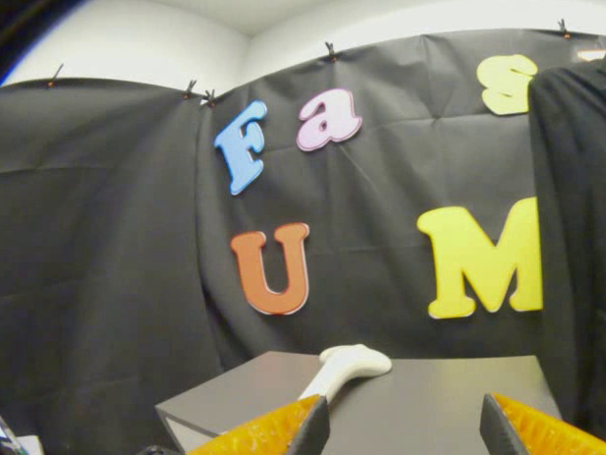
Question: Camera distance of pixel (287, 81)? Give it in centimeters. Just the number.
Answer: 105.5

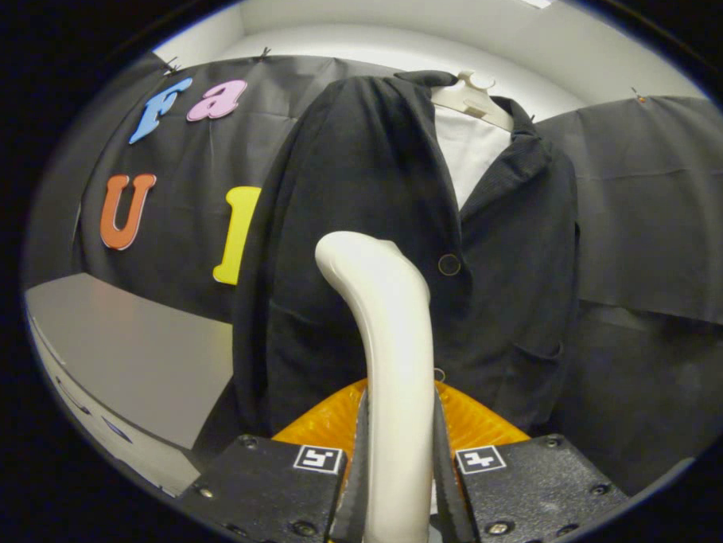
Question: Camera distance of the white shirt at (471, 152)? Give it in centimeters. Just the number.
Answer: 22.8

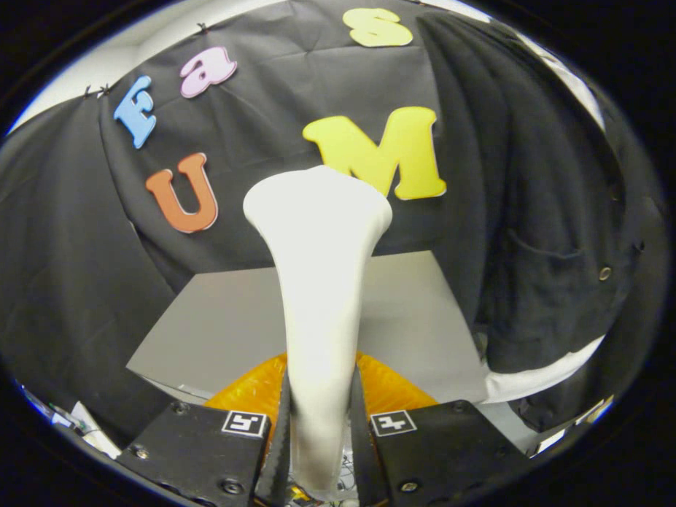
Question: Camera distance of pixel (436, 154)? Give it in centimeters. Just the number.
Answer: 54.0

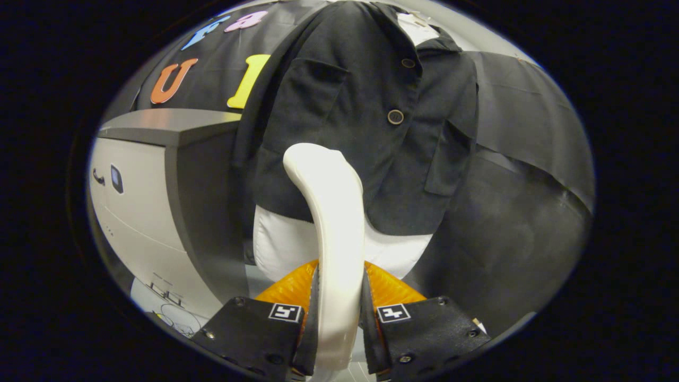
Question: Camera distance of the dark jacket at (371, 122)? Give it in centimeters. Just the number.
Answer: 19.1

